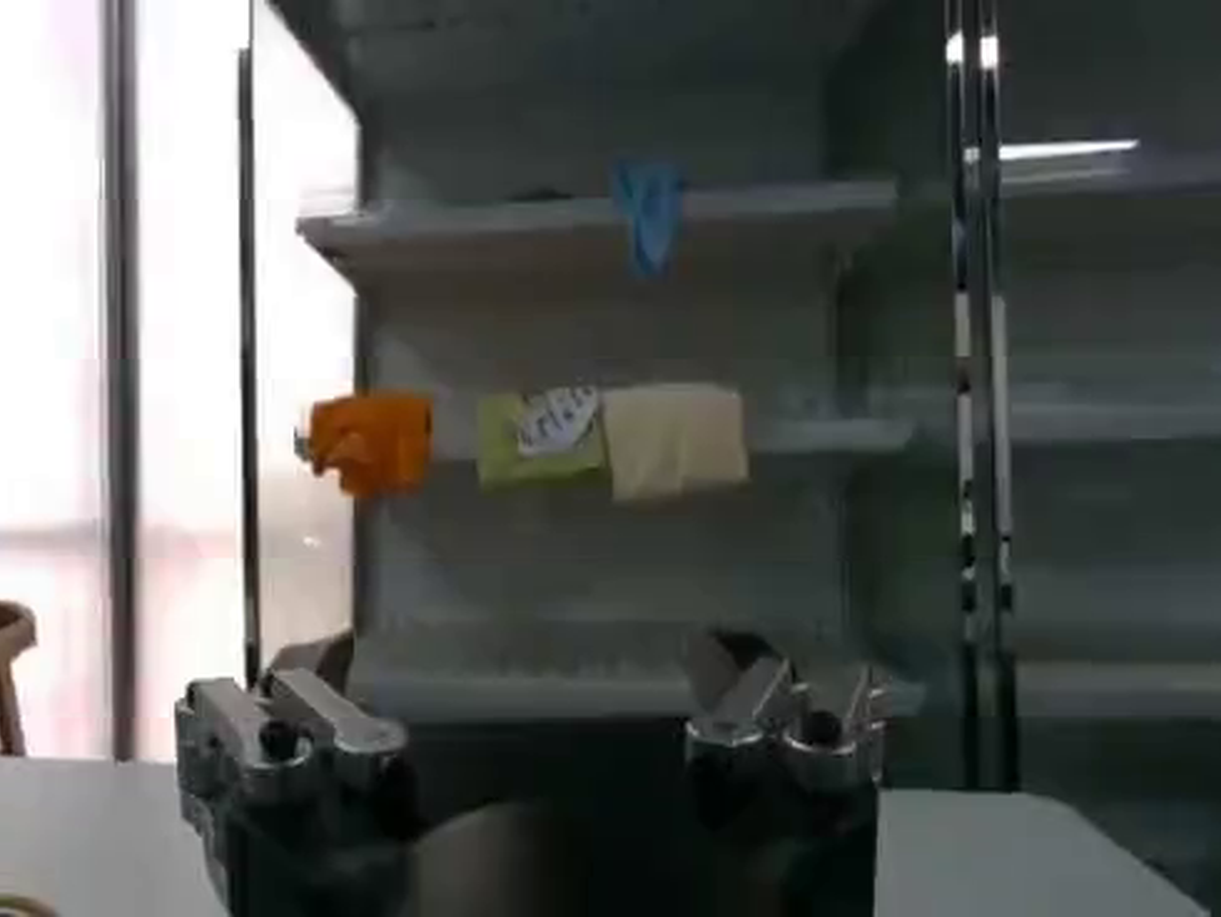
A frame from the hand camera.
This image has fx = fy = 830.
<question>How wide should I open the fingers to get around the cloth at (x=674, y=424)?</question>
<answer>Something like 18.3 centimetres.</answer>
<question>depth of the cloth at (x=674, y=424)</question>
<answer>116.6 centimetres, roughly.</answer>
